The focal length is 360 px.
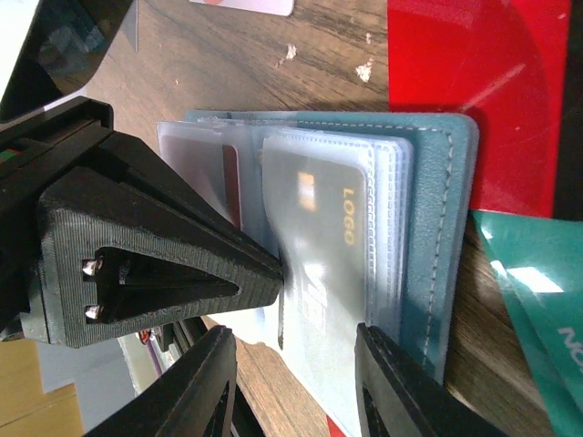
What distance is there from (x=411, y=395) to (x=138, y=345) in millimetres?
588

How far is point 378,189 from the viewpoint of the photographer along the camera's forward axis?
0.082 m

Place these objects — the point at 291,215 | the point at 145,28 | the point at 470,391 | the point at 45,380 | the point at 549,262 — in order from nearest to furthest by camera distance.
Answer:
1. the point at 549,262
2. the point at 470,391
3. the point at 291,215
4. the point at 145,28
5. the point at 45,380

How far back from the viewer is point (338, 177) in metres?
0.093

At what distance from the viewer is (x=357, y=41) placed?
0.091m

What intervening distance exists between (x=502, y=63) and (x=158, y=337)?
37.7 cm

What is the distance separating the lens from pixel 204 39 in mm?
163

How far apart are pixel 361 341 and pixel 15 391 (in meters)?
4.067

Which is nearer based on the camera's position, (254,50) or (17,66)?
(17,66)

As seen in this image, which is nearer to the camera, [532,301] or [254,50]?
[532,301]

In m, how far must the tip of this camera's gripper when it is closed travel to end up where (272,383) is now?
0.100

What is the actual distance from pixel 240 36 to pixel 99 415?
3.803m

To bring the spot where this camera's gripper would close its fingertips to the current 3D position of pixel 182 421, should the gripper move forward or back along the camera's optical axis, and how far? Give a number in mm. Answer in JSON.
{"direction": "back", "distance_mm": 38}

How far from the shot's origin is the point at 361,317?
0.098m

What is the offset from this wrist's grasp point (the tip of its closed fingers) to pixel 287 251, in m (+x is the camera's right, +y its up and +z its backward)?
(-0.002, 0.023, -0.030)

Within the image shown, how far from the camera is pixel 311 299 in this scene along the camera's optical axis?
11.8cm

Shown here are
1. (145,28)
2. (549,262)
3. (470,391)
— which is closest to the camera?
(549,262)

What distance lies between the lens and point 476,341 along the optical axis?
3.20 inches

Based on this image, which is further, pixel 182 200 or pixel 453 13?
pixel 182 200

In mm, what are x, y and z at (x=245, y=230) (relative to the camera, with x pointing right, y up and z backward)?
(-17, -5, -140)

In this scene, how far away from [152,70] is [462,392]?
0.796 feet

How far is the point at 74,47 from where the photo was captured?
0.298 feet

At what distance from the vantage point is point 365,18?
0.088m

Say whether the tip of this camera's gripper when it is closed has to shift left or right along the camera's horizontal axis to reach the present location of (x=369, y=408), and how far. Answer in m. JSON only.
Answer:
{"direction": "right", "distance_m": 0.018}

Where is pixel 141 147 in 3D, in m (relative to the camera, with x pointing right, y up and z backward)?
(-0.054, 0.026, -0.130)

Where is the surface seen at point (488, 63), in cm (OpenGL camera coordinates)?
(3.7, 2.9, -6.6)

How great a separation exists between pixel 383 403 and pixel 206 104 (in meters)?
0.152
